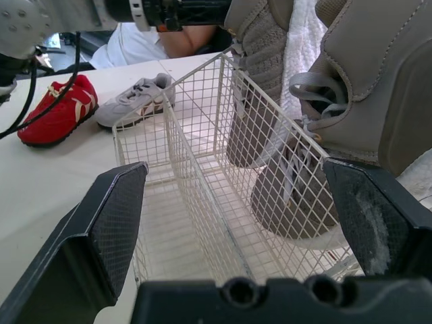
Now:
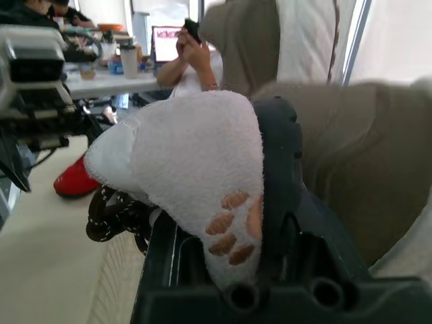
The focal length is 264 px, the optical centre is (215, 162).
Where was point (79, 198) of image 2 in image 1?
[52, 147]
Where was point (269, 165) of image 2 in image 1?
moved
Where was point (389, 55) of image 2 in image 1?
out of view
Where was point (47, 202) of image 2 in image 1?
[15, 154]
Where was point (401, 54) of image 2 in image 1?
out of view
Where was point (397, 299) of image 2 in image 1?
on the gripper
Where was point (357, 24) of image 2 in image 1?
out of view
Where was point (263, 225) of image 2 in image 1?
moved
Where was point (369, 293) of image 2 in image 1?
on the gripper
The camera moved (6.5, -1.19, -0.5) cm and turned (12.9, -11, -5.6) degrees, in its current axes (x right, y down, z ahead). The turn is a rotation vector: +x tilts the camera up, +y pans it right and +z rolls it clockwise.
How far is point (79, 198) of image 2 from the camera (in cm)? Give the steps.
Same point in image 1: (52, 147)
Lens distortion: small
Corrected for the turn = (52, 147) rotated by (-12.9, 11, 5.6) degrees = (114, 193)
Parallax in x = 114 − 79 = 35 px
Pixels from centre = 114 − 215 = -101 px
Depth = (focal length × move right − pixels from centre × move ahead) / parallax = (264 × 6.5 − (-101) × (-0.5)) / 35 = (1716 − 50.5) / 35 = 1665.5 / 35 = 47.6 cm
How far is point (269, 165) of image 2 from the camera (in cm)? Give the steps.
Same point in image 1: it moved, so can't triangulate
Estimated depth ≈ 6.8 cm
